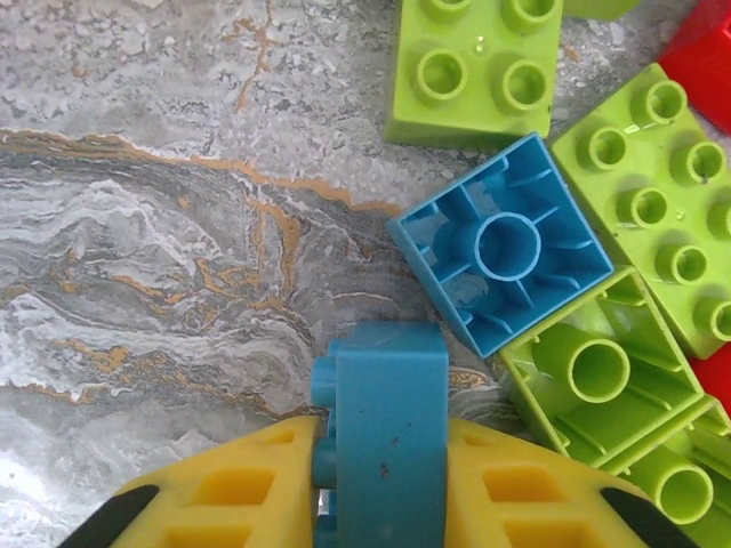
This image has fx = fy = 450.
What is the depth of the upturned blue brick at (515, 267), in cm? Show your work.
Physical span ≈ 3.1 cm
Edge pixels: (460, 179), (546, 315)
Apparent span = √((546 - 460)² + (315 - 179)²) = 161 px
Distance = focal length · physical span / apparent span = 450 · 3.1 / 161 = 8.7 cm
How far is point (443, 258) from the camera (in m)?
0.100
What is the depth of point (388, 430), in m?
0.077
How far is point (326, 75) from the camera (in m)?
0.102
